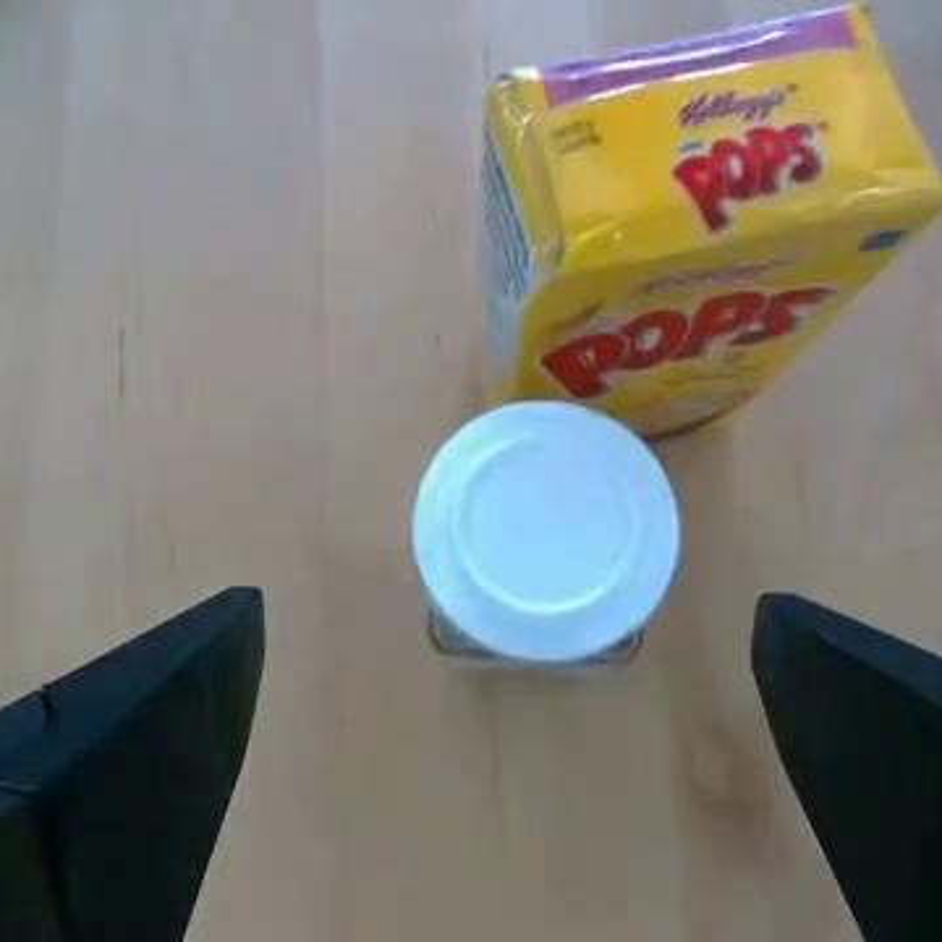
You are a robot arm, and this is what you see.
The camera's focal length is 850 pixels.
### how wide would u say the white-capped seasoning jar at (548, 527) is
4.5 cm.

